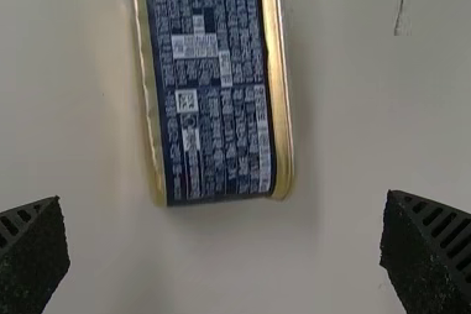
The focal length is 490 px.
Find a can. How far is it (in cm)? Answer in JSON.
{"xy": [208, 21], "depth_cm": 16.2}
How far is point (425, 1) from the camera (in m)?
0.252
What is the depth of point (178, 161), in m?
0.166
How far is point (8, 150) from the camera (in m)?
0.201
